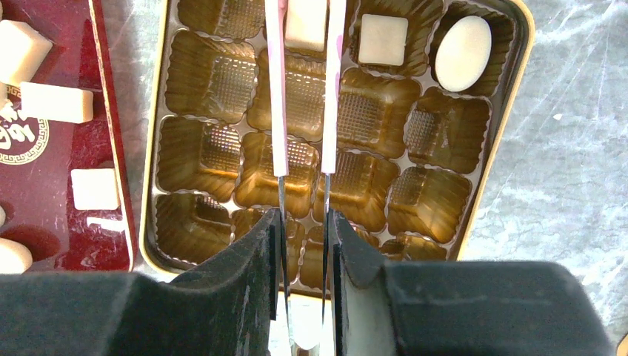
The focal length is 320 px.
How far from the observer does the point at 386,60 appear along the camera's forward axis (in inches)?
7.16

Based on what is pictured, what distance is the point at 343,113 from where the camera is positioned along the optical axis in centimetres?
20.9

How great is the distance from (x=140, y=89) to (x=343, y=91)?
13.6cm

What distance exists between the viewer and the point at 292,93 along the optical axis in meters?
0.206

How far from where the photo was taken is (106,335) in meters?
0.030

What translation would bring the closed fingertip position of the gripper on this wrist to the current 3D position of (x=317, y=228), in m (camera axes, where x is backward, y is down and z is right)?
(-0.030, 0.010, 0.004)

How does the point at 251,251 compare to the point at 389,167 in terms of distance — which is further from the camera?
the point at 389,167

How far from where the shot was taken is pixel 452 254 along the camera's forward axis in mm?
187

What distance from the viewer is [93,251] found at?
9.30 inches

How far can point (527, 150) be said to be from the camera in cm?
22.8

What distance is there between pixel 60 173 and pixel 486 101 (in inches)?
11.00

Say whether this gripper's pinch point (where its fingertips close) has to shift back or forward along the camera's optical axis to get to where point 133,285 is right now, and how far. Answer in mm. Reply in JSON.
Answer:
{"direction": "back", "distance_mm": 116}

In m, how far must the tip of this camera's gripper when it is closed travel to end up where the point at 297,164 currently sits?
0.063

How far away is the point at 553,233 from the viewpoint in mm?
242

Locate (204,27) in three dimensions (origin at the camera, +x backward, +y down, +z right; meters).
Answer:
(-0.173, -0.081, -0.062)

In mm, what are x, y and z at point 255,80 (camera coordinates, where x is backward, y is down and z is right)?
(-167, -50, -33)

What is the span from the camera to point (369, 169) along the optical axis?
21.6cm

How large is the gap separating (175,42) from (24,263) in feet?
0.637

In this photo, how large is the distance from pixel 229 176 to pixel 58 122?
0.398ft

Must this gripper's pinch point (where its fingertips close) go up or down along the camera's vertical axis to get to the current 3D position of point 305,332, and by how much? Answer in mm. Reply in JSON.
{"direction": "down", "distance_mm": 107}

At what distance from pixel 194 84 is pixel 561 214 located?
0.898ft

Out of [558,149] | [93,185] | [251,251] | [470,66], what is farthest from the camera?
[558,149]

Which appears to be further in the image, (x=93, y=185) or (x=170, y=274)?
(x=93, y=185)

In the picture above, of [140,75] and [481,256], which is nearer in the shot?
[140,75]

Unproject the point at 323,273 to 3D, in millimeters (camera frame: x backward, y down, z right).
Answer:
(-186, 56, 2)

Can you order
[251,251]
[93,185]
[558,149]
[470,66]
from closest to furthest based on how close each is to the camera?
[251,251], [470,66], [93,185], [558,149]

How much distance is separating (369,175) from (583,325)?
18.7 cm
